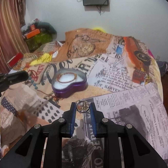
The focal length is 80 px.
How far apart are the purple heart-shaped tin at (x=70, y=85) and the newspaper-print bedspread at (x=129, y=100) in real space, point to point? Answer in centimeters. Just about 16.6 centimeters.
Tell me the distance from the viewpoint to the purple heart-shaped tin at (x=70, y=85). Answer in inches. 7.9 inches.
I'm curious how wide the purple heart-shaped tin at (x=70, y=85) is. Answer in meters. Probably around 0.102 meters.
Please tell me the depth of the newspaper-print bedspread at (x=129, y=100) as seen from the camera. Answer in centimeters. Roughly 18.7 centimeters.
